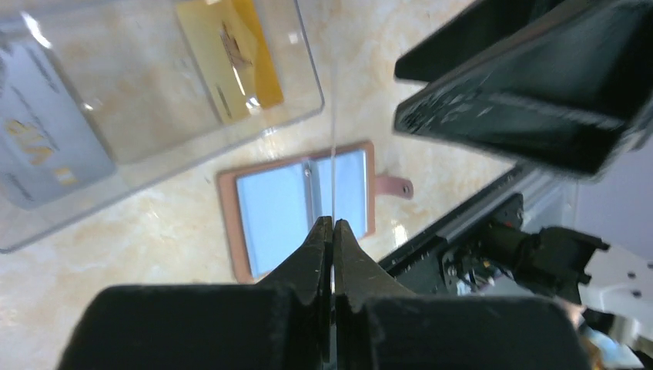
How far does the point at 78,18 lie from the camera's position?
0.648 feet

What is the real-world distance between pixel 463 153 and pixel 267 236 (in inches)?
11.22

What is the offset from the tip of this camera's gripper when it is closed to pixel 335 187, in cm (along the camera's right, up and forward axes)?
(0.3, 1.7, 17.5)

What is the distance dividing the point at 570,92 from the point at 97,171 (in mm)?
267

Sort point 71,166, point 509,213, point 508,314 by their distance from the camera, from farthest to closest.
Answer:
point 509,213 > point 71,166 > point 508,314

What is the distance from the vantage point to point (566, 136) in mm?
131

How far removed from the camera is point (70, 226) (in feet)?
0.73

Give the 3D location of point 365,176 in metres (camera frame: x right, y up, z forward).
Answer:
(0.035, 0.008, 0.346)

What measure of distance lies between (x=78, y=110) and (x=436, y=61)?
8.69 inches

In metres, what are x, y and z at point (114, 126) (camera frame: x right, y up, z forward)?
(-0.146, 0.040, 0.221)

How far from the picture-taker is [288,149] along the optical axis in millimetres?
297

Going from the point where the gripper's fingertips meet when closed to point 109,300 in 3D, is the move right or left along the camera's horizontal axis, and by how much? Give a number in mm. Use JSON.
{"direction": "left", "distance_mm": 22}

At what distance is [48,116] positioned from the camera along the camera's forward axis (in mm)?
201

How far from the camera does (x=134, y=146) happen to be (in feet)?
0.76

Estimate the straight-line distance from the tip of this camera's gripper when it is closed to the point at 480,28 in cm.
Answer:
12.7

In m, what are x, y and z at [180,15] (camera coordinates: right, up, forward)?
(-0.104, 0.116, 0.226)

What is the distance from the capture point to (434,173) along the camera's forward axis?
416mm

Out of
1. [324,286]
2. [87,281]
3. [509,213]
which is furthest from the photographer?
[509,213]

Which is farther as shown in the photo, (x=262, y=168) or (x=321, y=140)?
(x=321, y=140)

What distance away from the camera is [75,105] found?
0.21 metres

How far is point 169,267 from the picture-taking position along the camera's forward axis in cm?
26.5

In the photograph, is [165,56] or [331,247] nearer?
[331,247]

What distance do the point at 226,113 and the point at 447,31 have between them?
0.555ft

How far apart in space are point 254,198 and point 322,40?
0.15 metres

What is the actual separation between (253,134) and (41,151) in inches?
5.41

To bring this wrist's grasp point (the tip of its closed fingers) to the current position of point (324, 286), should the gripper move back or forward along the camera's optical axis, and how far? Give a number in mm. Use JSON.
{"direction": "back", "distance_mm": 72}

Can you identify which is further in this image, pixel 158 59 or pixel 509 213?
pixel 509 213
